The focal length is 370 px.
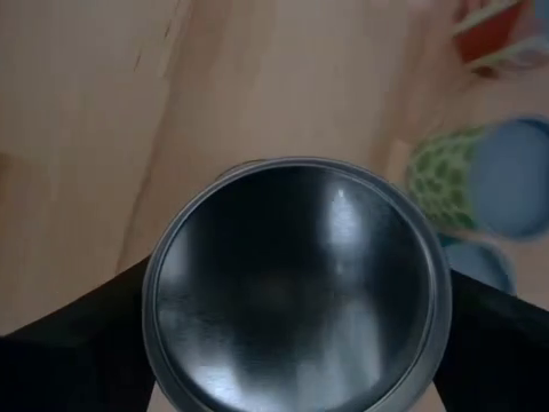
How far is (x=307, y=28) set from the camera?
21.9 cm

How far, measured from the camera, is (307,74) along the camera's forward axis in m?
0.221

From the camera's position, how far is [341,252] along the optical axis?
0.084 meters

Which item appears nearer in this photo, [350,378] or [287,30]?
[350,378]

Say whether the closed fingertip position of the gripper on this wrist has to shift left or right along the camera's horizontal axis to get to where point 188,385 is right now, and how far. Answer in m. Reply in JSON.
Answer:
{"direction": "left", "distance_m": 0.025}

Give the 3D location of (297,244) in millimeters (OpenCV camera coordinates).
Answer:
(5, 9, 83)

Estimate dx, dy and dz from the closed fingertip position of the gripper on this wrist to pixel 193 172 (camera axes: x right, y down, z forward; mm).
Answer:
(-53, -40, 103)

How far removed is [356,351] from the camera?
0.269 ft

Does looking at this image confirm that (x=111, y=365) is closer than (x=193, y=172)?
Yes

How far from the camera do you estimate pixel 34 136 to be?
0.195 m

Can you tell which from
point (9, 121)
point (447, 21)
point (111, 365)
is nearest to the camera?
point (111, 365)

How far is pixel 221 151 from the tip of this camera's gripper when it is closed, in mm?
123

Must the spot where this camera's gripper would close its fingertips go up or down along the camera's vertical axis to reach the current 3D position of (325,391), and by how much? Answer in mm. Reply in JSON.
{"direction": "down", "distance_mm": 21}

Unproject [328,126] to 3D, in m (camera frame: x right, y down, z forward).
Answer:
(0.033, -0.048, 0.226)

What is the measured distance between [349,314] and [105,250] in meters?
0.167

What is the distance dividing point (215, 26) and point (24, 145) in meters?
0.123

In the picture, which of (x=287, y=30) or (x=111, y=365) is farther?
(x=287, y=30)

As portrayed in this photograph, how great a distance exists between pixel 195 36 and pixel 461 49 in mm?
164

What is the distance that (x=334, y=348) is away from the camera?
0.082m

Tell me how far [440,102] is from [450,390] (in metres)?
0.200

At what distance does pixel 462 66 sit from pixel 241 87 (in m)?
0.143

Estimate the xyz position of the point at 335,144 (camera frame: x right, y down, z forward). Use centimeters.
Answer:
(3.7, -3.7, 22.8)

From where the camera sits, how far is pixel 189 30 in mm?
206

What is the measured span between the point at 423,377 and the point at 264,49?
0.190 meters

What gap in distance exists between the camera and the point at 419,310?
8.2 cm

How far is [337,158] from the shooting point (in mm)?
228

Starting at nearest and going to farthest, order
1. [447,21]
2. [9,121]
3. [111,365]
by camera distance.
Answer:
1. [111,365]
2. [9,121]
3. [447,21]
